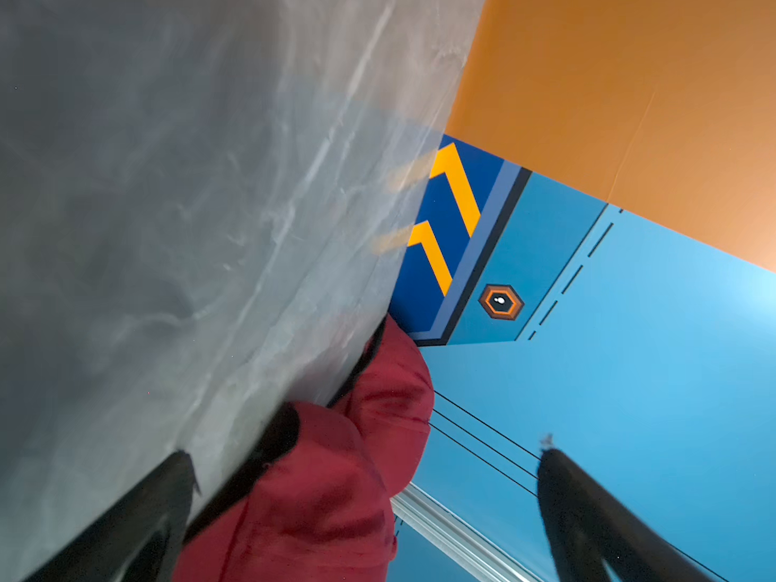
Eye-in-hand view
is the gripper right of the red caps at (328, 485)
Yes
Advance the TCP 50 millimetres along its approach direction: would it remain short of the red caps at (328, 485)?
Yes
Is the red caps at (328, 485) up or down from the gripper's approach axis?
Down
